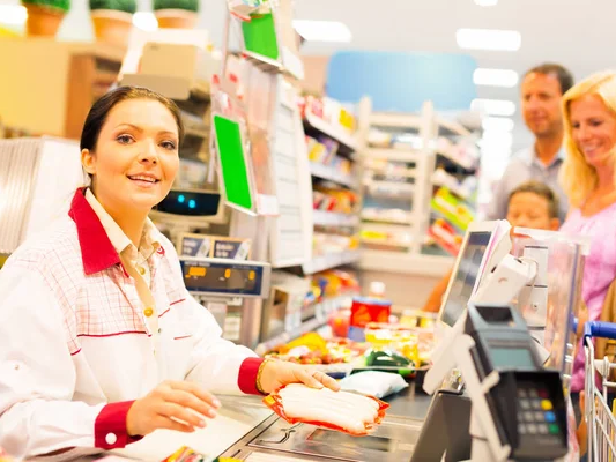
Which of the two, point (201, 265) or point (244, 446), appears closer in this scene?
point (244, 446)

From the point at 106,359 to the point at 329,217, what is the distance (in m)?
3.38

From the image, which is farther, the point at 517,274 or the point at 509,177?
the point at 509,177

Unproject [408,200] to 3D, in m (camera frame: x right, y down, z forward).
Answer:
(0.95, -0.29, 6.82)

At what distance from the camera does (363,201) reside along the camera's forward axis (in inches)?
253

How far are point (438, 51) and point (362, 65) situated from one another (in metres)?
2.09

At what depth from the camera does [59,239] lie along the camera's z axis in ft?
5.44

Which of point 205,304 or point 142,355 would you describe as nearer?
point 142,355

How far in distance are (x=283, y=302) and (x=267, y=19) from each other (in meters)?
1.25

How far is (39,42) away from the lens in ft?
12.7

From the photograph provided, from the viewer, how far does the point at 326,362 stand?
2757 mm

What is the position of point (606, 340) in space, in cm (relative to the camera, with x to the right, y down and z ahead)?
(108, 40, 263)

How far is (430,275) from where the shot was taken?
5852mm

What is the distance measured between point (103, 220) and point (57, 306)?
0.28 m

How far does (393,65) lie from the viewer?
1026 cm

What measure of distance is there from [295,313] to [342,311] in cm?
81

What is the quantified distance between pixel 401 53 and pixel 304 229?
715 centimetres

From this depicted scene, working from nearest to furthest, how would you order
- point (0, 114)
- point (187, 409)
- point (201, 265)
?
point (187, 409) < point (201, 265) < point (0, 114)

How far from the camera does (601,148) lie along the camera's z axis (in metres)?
3.00

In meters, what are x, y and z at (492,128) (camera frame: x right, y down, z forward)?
(4.94, -2.73, 19.30)

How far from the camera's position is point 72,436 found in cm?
144

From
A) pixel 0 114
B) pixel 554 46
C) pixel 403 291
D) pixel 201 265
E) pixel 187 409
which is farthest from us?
pixel 554 46

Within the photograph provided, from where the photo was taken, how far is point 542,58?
11734 mm
